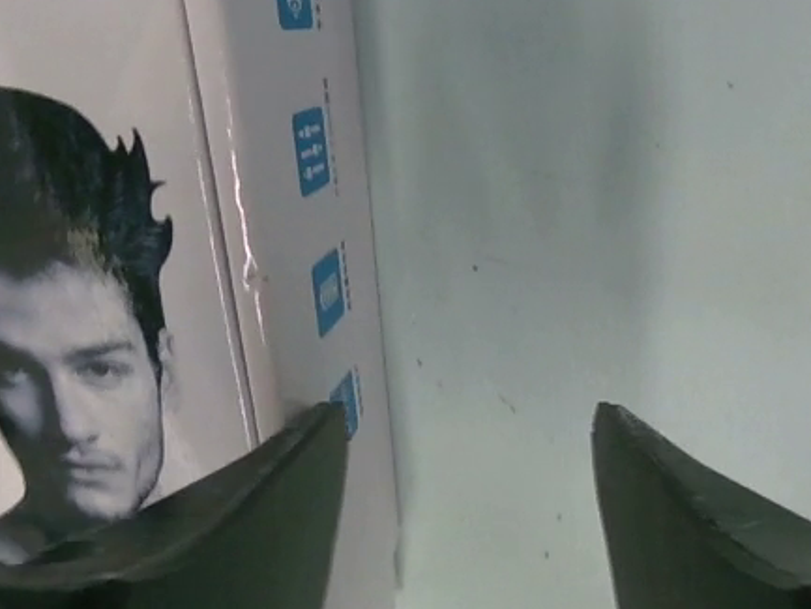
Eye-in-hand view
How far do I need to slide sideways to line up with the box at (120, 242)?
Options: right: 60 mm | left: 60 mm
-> left: 60 mm
